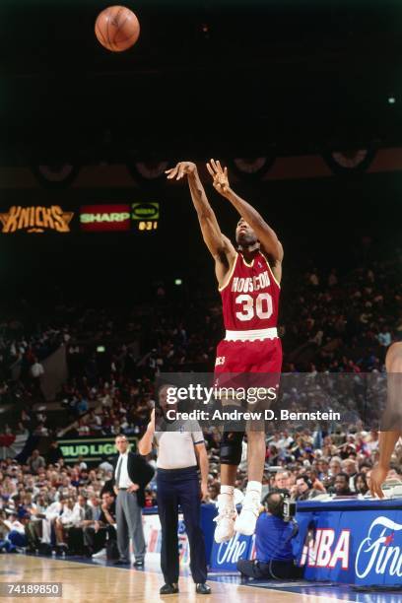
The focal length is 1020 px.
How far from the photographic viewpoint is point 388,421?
19.6 ft

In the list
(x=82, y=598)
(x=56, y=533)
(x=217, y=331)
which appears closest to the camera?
(x=82, y=598)

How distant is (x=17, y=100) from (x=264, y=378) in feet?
57.8

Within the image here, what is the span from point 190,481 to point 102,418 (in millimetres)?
13106

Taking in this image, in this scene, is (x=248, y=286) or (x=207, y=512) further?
(x=207, y=512)

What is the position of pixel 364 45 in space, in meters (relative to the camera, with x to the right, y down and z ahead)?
(3.27, -5.12, 20.44)

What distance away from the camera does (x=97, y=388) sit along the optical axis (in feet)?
83.1

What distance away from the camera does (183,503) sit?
10141mm

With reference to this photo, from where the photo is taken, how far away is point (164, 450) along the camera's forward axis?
33.6ft

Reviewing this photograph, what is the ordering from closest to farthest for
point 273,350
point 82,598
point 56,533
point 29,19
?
point 273,350
point 82,598
point 56,533
point 29,19

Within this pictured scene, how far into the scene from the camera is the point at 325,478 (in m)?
12.4

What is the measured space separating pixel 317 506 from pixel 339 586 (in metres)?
0.89

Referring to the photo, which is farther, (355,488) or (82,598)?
(355,488)

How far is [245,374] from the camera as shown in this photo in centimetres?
742

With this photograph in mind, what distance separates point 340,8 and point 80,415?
11085mm

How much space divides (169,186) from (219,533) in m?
21.0

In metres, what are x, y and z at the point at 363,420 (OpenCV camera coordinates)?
(1.26, 0.93, 7.96)

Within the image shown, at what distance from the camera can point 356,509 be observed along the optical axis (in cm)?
1053

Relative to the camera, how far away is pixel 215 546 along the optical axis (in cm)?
1262

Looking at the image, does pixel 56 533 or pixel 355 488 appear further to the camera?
pixel 56 533

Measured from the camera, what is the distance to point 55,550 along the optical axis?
54.0 ft

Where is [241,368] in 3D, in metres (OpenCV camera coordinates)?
(0.30, 0.49, 7.43)

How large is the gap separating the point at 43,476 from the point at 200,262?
39.8ft
